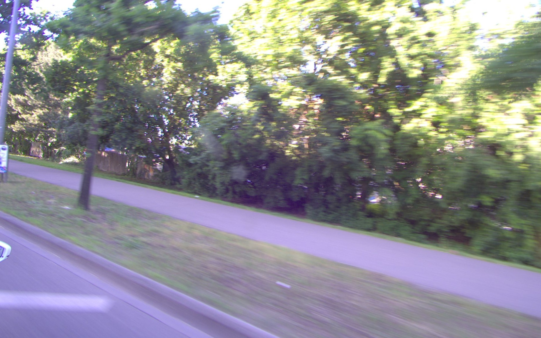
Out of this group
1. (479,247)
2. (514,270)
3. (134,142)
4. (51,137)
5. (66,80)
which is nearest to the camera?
(514,270)

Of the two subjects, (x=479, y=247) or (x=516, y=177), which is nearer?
(x=516, y=177)

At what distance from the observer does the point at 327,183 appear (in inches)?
519

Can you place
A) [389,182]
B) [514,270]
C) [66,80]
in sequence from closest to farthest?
1. [514,270]
2. [389,182]
3. [66,80]

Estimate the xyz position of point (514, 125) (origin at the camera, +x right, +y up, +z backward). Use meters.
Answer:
(6.79, 1.37, -7.78)

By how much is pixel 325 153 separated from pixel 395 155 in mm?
4838

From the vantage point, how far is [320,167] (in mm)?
12620

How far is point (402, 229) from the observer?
10539mm

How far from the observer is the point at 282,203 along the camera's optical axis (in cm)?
1343

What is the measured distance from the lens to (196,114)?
17508mm

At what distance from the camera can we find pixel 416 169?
32.5 ft

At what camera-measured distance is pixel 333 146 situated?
28.8ft

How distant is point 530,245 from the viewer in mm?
7515

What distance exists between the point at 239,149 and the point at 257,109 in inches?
92.6

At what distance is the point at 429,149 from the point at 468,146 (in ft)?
4.41

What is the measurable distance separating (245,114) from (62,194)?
688 cm

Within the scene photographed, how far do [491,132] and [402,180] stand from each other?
306cm

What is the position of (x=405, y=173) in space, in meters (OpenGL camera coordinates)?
(4.96, 0.12, -10.33)

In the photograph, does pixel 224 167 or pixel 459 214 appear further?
pixel 224 167

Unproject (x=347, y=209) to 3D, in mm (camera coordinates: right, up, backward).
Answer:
(3273, -1356, -11974)

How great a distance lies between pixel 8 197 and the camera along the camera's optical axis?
6.74 metres

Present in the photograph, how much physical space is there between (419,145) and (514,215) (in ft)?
12.4
